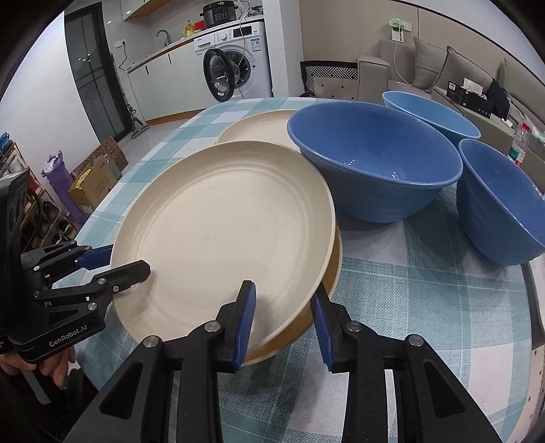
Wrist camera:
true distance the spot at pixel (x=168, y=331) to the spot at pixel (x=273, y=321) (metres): 0.08
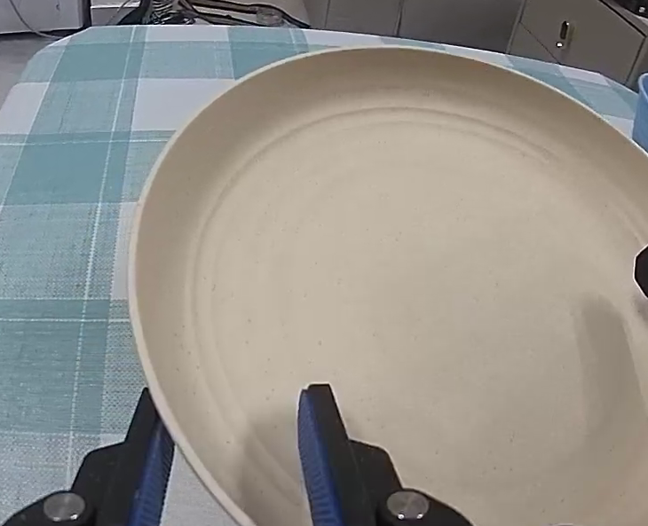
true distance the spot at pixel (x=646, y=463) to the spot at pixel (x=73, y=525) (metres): 0.15
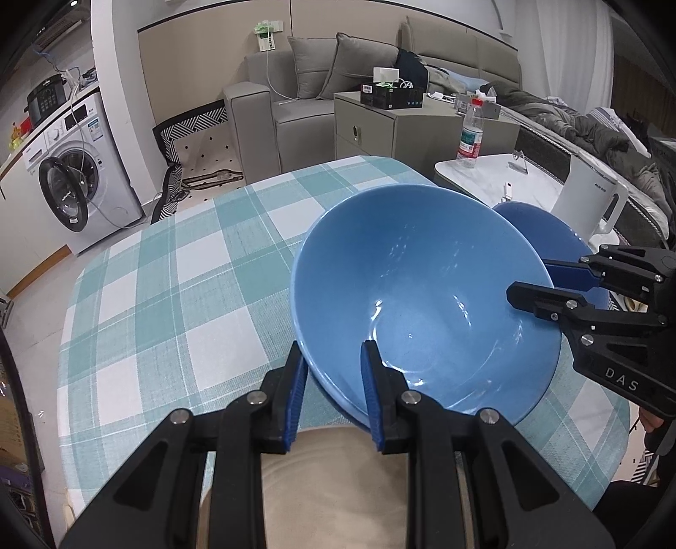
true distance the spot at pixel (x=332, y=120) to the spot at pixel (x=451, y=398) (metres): 1.27
